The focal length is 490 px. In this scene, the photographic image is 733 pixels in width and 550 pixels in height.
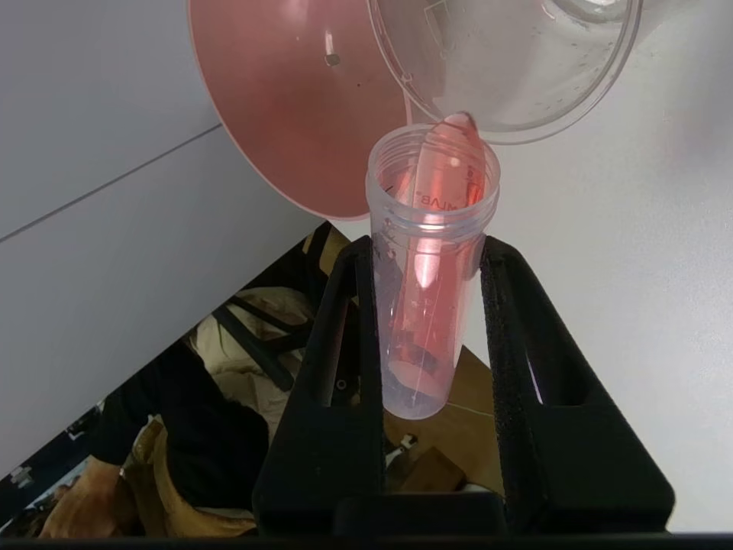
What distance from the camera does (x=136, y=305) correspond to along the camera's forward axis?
1.931 feet

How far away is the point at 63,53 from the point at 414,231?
295mm

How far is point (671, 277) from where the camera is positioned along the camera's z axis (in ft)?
0.84

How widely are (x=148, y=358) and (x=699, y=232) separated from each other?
2.325ft

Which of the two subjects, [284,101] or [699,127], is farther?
[284,101]

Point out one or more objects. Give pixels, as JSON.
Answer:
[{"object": "clear beaker", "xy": [516, 69]}]

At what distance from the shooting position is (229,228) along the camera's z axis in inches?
25.40

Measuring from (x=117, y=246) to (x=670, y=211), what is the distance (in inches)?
17.91

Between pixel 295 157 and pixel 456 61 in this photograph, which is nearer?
pixel 456 61

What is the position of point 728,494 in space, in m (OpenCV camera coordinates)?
(0.245, 0.148, 0.320)

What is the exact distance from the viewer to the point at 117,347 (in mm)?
626

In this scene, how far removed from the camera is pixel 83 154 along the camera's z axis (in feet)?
1.20

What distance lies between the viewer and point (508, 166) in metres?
0.28

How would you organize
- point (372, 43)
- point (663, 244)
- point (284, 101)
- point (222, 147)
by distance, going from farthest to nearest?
point (222, 147), point (284, 101), point (372, 43), point (663, 244)

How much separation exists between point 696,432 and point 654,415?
25 mm

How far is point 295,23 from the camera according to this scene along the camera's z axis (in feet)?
0.95

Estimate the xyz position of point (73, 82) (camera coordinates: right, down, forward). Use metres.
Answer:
(-0.186, -0.122, 0.318)

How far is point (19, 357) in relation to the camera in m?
0.48
